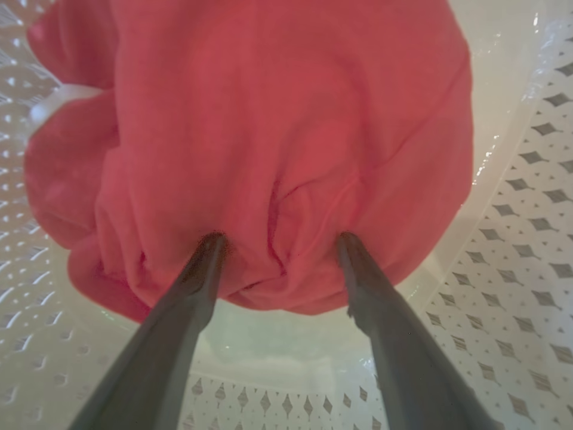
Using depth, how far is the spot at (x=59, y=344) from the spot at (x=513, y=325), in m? 0.202
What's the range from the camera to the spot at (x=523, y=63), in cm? 11.5
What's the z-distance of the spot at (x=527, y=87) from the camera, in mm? 118
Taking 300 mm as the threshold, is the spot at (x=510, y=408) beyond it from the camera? No.
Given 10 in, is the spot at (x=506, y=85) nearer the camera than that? Yes.
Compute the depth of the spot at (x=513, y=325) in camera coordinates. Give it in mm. 114
